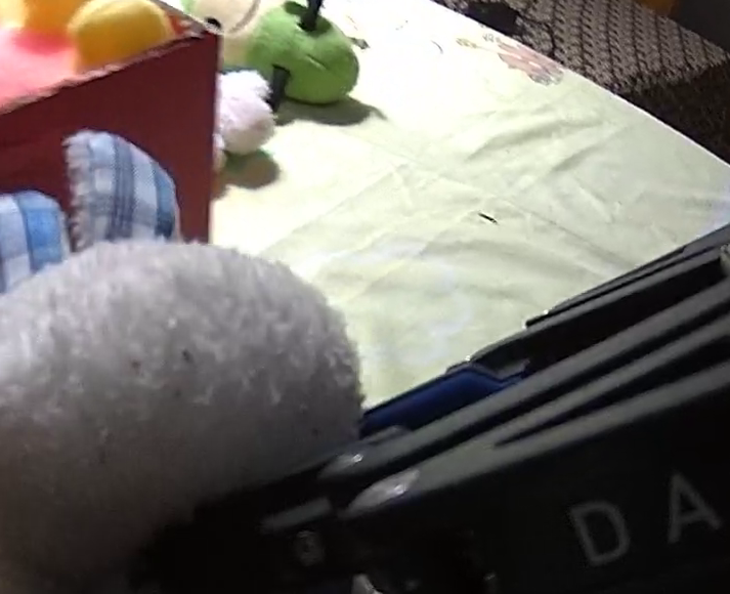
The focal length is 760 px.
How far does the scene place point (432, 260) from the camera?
0.386 metres

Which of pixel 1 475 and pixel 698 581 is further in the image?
pixel 1 475

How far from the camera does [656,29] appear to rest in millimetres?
1293

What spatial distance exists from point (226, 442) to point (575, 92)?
1.813 feet

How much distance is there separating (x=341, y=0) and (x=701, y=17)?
1.191m

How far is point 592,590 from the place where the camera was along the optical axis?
0.207 ft

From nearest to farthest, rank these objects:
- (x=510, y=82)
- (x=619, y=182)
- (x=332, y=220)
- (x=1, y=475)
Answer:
(x=1, y=475) < (x=332, y=220) < (x=619, y=182) < (x=510, y=82)

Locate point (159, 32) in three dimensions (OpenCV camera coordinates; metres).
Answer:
(-0.064, -0.088, 0.232)

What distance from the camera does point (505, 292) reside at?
0.377 m

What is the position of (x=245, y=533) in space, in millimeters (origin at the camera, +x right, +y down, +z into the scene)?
(-18, 35, 109)

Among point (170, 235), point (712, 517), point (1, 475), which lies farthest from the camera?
point (170, 235)

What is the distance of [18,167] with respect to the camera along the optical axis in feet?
0.666

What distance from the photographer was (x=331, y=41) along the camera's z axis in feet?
1.519

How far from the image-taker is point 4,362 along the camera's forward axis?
4.47 inches

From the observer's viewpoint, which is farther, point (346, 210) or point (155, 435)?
point (346, 210)

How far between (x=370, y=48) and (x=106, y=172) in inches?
17.44

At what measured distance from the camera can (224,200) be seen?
39.7cm

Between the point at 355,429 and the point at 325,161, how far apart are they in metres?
0.320

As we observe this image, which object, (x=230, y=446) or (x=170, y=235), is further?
(x=170, y=235)

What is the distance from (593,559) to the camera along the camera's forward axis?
63mm

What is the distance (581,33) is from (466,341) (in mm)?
967

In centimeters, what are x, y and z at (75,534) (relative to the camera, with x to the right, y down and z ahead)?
(-4.7, 3.8, 11.3)

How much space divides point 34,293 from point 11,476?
0.034 meters
